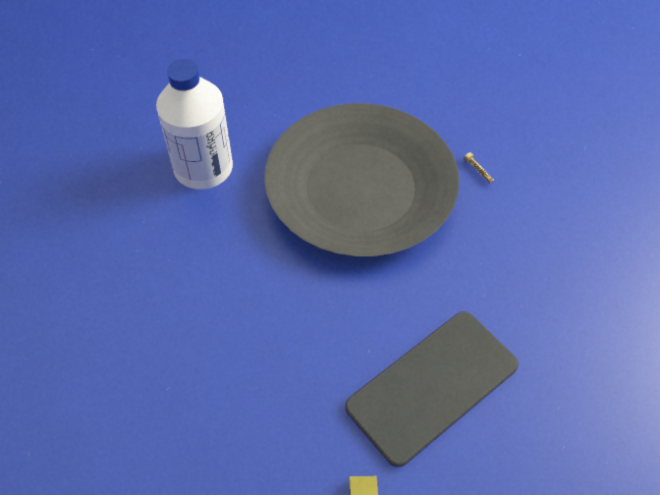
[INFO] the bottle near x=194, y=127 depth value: 693 mm.
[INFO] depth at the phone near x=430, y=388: 647 mm.
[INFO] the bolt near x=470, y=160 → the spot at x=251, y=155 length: 245 mm.
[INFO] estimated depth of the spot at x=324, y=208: 759 mm.
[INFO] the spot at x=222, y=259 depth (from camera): 727 mm.
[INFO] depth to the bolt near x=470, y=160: 793 mm.
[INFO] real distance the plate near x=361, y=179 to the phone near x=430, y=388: 249 mm.
